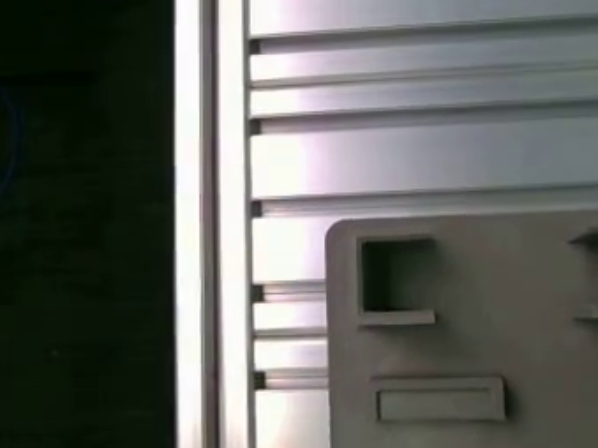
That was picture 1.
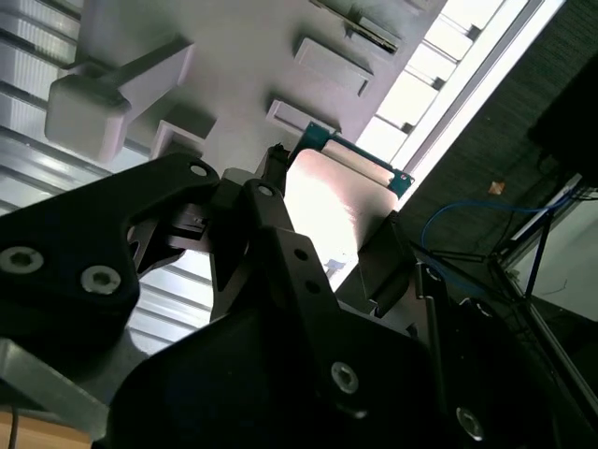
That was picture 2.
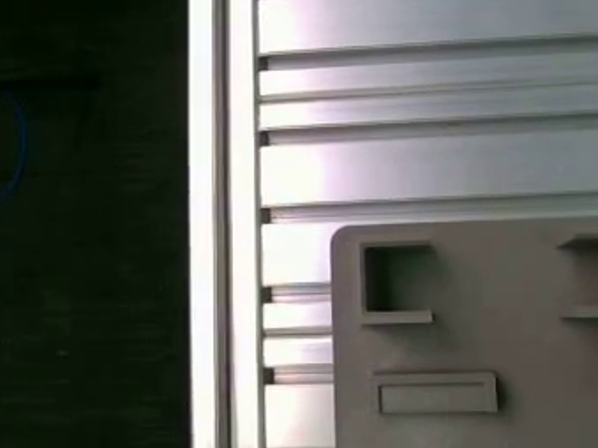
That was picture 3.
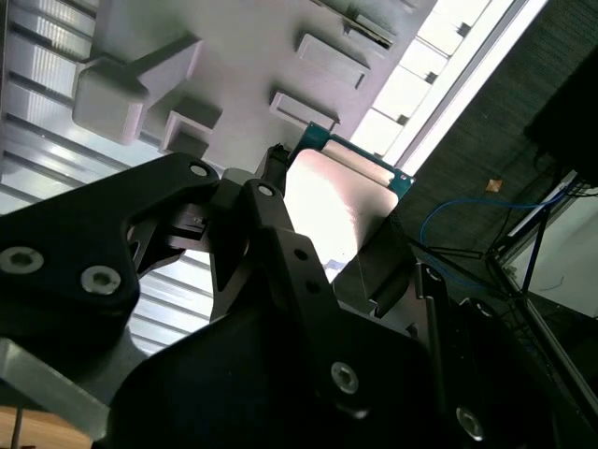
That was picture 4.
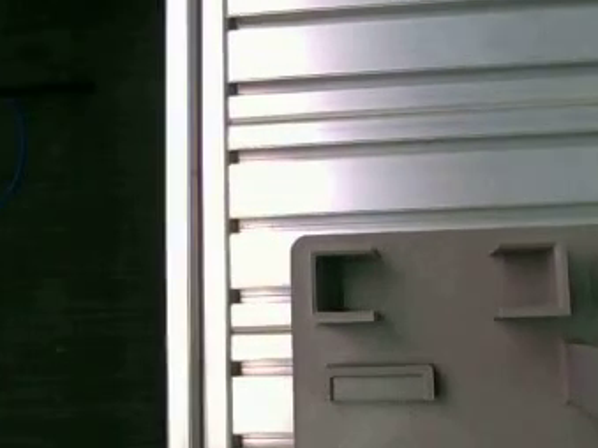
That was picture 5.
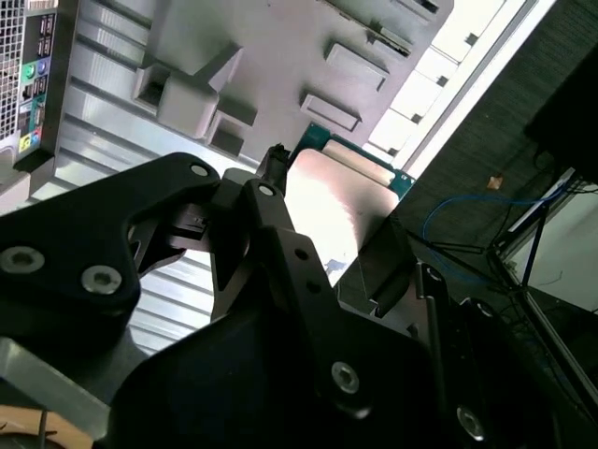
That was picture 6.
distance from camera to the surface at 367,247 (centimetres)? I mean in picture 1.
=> Close to 29.0cm.
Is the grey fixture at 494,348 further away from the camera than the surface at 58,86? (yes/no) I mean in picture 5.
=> no
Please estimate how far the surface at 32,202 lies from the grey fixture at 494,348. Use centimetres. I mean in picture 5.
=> About 113.0cm apart.
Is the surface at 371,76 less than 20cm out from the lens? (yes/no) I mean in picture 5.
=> no
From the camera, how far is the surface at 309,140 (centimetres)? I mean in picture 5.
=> 39.6cm from the camera.
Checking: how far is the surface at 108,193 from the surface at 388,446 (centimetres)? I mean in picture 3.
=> About 101.2cm apart.
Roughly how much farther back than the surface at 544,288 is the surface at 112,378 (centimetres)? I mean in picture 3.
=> The surface at 112,378 is 88.7cm farther back.
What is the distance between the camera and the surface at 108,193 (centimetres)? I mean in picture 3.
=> That's 125.0cm.
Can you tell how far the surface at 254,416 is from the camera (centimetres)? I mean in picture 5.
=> Close to 38.3cm.
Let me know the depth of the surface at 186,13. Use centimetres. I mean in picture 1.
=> Approximately 34.7cm.
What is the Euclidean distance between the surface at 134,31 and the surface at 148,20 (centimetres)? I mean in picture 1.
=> I'd say 3.1cm.
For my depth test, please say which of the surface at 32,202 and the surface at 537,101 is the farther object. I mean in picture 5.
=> The surface at 32,202 is the more distant one.
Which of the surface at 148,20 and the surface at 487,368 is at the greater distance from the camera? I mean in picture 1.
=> the surface at 148,20
